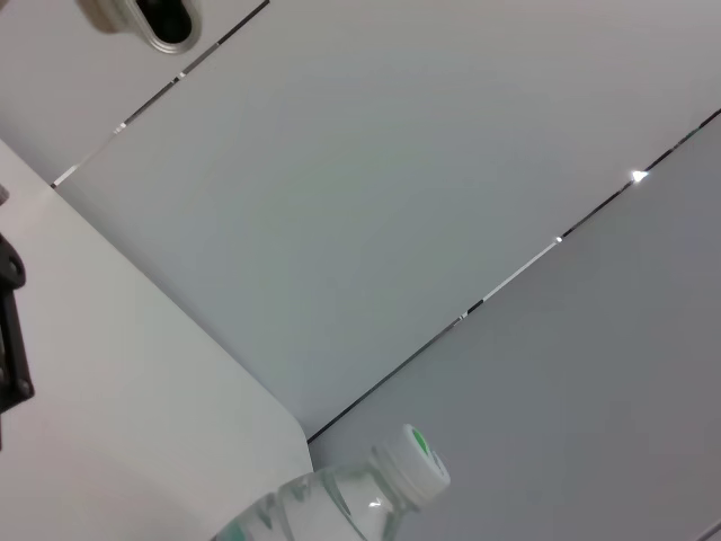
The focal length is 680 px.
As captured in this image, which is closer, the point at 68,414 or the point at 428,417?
the point at 68,414

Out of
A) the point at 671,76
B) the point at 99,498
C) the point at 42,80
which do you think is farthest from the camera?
the point at 671,76

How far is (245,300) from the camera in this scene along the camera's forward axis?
731 millimetres

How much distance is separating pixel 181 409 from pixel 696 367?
40.3 cm

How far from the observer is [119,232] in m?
0.69

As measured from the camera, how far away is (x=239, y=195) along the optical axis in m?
0.69

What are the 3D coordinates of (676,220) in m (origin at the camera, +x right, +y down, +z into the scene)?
(0.297, -0.050, 0.663)

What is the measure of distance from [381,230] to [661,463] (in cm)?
36.0

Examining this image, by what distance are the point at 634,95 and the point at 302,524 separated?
61.8 centimetres

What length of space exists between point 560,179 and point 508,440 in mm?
302

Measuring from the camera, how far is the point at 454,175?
72.4 cm

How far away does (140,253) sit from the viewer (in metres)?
0.70

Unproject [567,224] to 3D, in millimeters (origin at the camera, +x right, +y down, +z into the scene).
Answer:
(223, -53, 765)

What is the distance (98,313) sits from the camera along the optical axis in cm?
54.9

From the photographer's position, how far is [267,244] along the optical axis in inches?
28.14

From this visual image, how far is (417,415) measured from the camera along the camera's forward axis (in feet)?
2.31

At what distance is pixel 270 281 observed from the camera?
2.390 ft

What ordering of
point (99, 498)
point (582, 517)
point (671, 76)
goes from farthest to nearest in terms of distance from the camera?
1. point (671, 76)
2. point (582, 517)
3. point (99, 498)

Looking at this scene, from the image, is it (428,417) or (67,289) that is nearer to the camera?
(67,289)

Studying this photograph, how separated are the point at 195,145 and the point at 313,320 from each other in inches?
8.79

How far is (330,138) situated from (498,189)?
19.1 cm

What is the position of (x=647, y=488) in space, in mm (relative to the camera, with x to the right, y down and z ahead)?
(193, 150, 477)

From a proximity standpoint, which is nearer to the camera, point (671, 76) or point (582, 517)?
point (582, 517)
